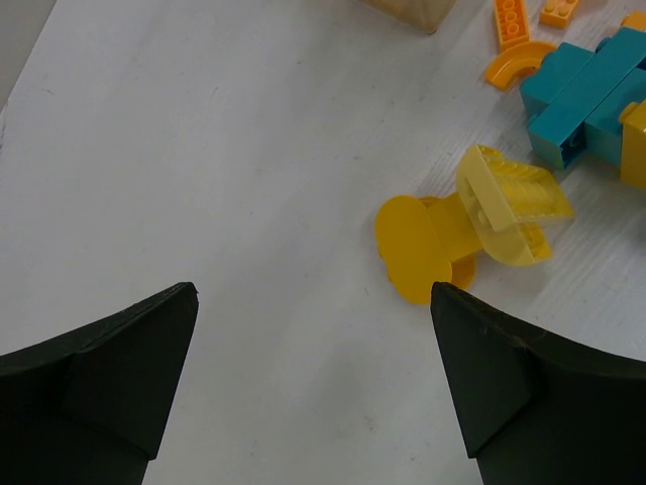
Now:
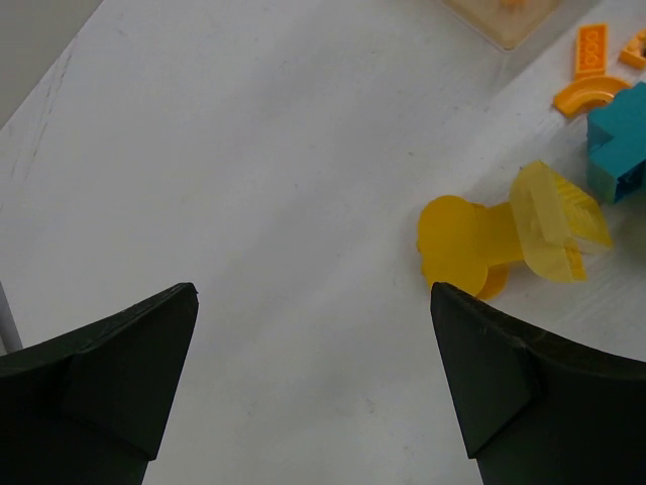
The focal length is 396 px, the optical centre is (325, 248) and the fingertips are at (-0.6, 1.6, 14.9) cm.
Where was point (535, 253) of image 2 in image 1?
[492, 241]
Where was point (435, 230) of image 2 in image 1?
[392, 235]
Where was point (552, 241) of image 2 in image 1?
[501, 230]
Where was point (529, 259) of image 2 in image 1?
[488, 248]
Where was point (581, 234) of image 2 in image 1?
[534, 213]
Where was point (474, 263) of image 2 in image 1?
[437, 260]
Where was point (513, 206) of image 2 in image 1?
[461, 197]
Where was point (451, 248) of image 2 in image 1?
[411, 250]
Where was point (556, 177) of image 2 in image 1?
[493, 160]
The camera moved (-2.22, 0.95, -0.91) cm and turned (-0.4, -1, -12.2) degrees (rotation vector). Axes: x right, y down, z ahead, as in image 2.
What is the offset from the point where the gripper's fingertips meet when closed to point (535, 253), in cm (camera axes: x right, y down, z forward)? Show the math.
Same point in image 1: (492, 241)
Lens distortion: small
With the camera's turn undone = (492, 241) rotated by (0.4, 1, 12.2) degrees = (498, 275)
Parallax in x = 498 - 535 = -37 px
Pixels from centre = 498 - 325 = 173 px
Depth = (focal length · move right - pixels from centre · move ahead) / parallax = (396 · (-2.22) - 173 · (-0.91)) / (-37) = (-879.12 - (-157.43)) / (-37) = -721.69 / (-37) = 19.5 cm
Right of the camera = (x - centre x) · depth / focal length = (535 - 325) · 19.5 / 396 = 10.3 cm
Down from the camera = (y - centre y) · depth / focal length = (253 - 248) · 19.5 / 396 = 0.2 cm
Offset = (right, down, depth) - fingertips = (10.3, 0.2, 19.5) - (-0.6, 1.6, 14.9) = (10.9, -1.4, 4.6) cm
Between the fingers? no
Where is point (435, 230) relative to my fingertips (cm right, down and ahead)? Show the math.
Same point in image 1: (392, 235)
Lens distortion: small
With the camera's turn undone = (392, 235) rotated by (0.4, 1, 12.2) degrees = (401, 247)
Parallax in x = 401 - 435 = -34 px
Pixels from centre = 401 - 325 = 76 px
Depth = (focal length · move right - pixels from centre · move ahead) / parallax = (396 · (-2.22) - 76 · (-0.91)) / (-34) = (-879.12 - (-69.16)) / (-34) = -809.96 / (-34) = 23.8 cm
Right of the camera = (x - centre x) · depth / focal length = (435 - 325) · 23.8 / 396 = 6.6 cm
Down from the camera = (y - centre y) · depth / focal length = (230 - 248) · 23.8 / 396 = -1.1 cm
Offset = (right, down, depth) - fingertips = (6.6, -1.1, 23.8) - (-0.6, 1.6, 14.9) = (7.2, -2.7, 8.9) cm
Between the fingers? no
